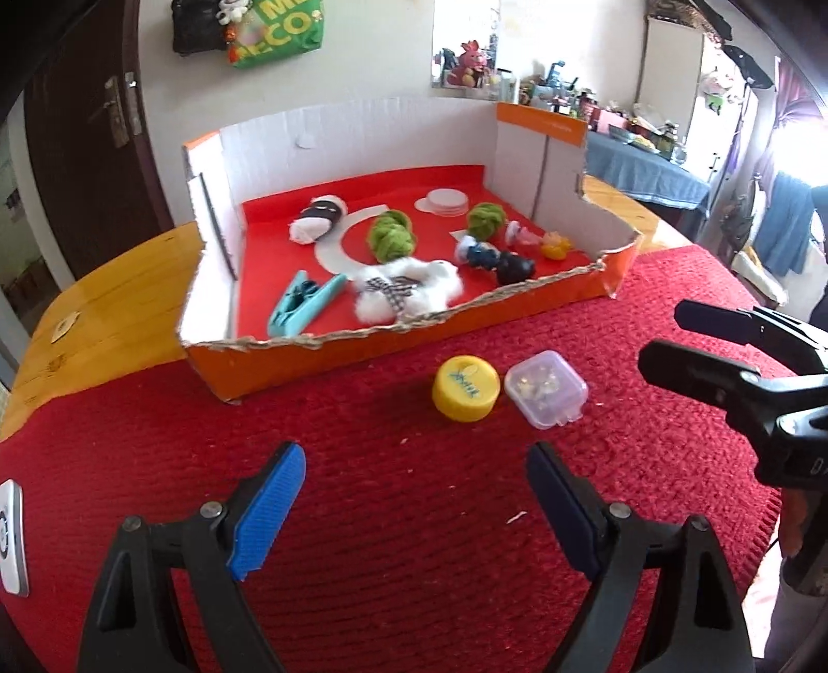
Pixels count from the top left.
If the teal clip were nudged slightly to the left in the image, would the gap between it and the yellow bottle cap seen at x=467, y=387 in the photo shrink?

No.

To shift a digital zoom from framing the teal clip to framing the yellow bottle cap seen at x=467, y=387, which horizontal direction must the view pan in the image, right or left?

Right.

